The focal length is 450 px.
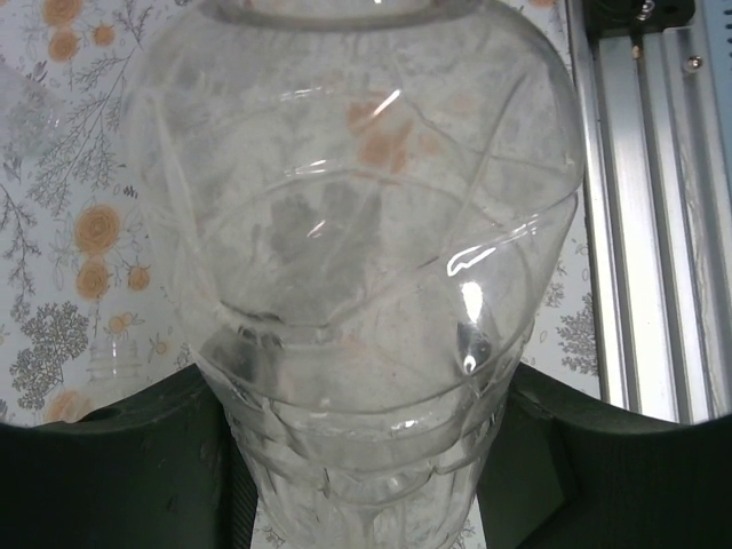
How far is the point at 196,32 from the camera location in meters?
0.361

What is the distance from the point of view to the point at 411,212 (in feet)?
1.058

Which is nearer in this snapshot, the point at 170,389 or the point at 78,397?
the point at 170,389

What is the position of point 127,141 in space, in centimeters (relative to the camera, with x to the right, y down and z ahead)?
(-19.2, -11.0, 36.5)

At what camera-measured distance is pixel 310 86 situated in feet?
1.113

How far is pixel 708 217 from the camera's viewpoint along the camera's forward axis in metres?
0.297

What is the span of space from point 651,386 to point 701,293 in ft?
0.229

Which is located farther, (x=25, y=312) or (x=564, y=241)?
(x=25, y=312)

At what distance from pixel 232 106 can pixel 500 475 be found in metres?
0.330

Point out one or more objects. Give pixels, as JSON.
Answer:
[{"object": "clear bottle", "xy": [343, 229]}]

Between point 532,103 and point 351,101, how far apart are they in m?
0.132

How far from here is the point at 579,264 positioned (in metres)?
0.303

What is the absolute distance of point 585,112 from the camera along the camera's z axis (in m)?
0.320

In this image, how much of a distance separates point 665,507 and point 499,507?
5.8 centimetres

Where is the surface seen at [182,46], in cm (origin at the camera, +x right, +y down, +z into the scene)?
(-14.5, -18.6, 36.0)

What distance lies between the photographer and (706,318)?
28.7 centimetres

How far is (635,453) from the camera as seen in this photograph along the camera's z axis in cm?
4.6
